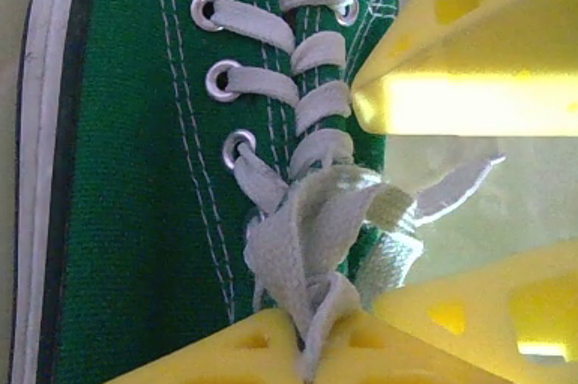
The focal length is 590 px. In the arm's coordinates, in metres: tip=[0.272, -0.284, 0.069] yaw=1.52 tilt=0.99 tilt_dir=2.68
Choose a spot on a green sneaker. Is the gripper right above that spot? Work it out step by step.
Green sneaker: pixel (131, 197)
Where the gripper would land: (310, 305)
Gap right in the image ~ -0.025 m
Gap up in the image ~ 0.019 m
Image right, in the arm's axes = (cos(yaw), sin(yaw)) = (cos(1.52), sin(1.52)) = (0.051, 0.999)
Image up, in the arm's axes = (-sin(yaw), cos(yaw)) = (-0.999, 0.051)
Move = gap right * image right + gap up * image up = -0.025 * (0.051, 0.999) + 0.019 * (-0.999, 0.051) = (-0.020, -0.024) m
Goal = tip + move = (0.272, -0.284) + (-0.020, -0.024) = (0.252, -0.308) m
Length of the move = sqrt((-0.020)**2 + (-0.024)**2) = 0.031 m
Lined up (within 0.02 m)? 0.031 >= 0.02, so no
